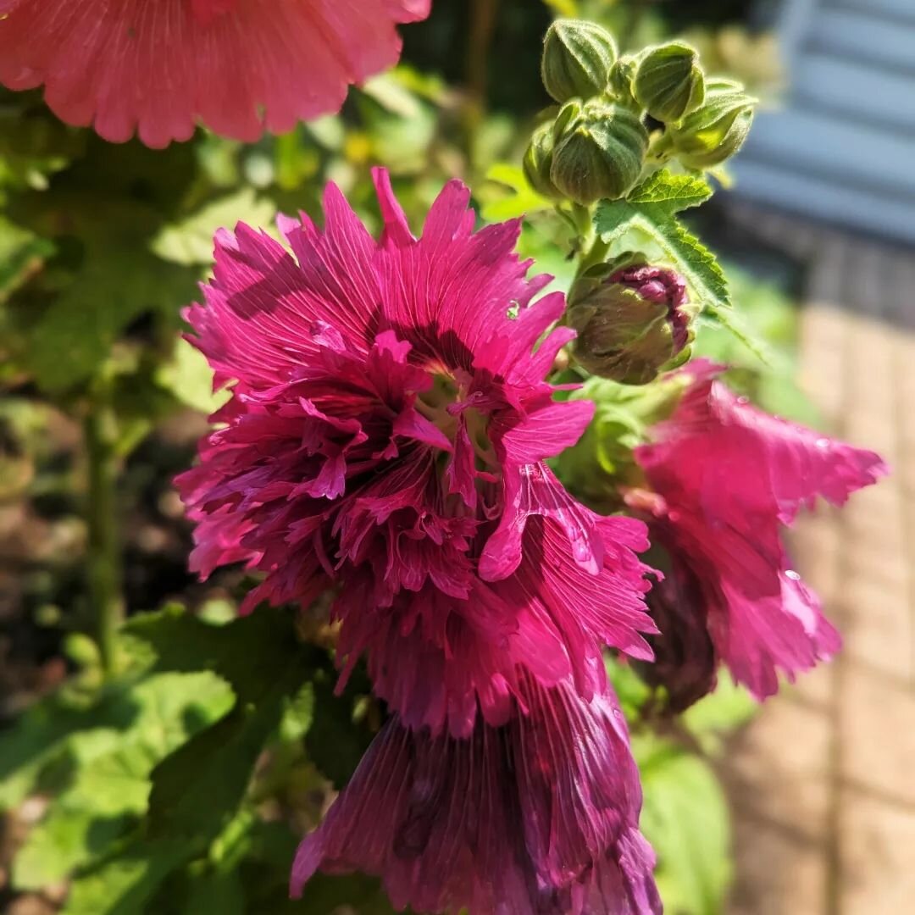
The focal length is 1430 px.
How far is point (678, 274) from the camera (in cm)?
26.0
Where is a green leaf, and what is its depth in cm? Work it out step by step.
Position in the image: (119, 776)
Endpoints: (22, 888), (208, 673)
Size in pixels = sqrt((208 - 22)^2 + (888 - 673)^2) = 284 px
Real size: about 8.1 cm
Distance from the camera = focal length * real size / size in pixels = 1430 * 8.1 / 284 = 40.8 cm
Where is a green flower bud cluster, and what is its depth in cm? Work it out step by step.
Position in the image: (620, 111)
Endpoints: (538, 127), (754, 102)
Size in pixels = sqrt((754 - 538)^2 + (127 - 102)^2) = 217 px
Real size: about 4.1 cm
Distance from the camera = focal length * real size / size in pixels = 1430 * 4.1 / 217 = 27.0 cm
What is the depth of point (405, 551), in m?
0.252
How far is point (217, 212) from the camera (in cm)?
37.3
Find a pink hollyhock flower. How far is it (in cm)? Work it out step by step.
Position in the image: (411, 459)
Endpoints: (283, 221), (521, 701)
Size in pixels = sqrt((521 - 283)^2 + (701 - 221)^2) = 536 px
Real size: about 9.5 cm
Distance from the camera = focal length * real size / size in pixels = 1430 * 9.5 / 536 = 25.3 cm
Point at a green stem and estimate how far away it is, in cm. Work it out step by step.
Position in the image: (102, 528)
Endpoints: (100, 396), (108, 671)
Size in pixels = sqrt((108 - 100)^2 + (671 - 396)^2) = 275 px
Real size: about 9.0 cm
Distance from the camera = focal length * real size / size in pixels = 1430 * 9.0 / 275 = 46.8 cm
